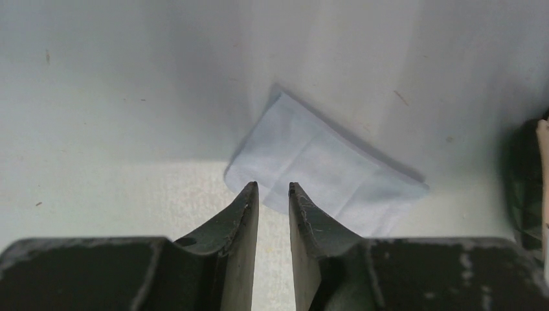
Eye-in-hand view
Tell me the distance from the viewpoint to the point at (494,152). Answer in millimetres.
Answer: 216
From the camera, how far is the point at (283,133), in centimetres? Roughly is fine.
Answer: 16
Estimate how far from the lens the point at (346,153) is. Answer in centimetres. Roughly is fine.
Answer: 18
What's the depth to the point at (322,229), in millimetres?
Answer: 84
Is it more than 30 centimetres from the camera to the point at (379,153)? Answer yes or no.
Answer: No
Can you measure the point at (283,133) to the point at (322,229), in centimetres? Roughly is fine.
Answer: 9
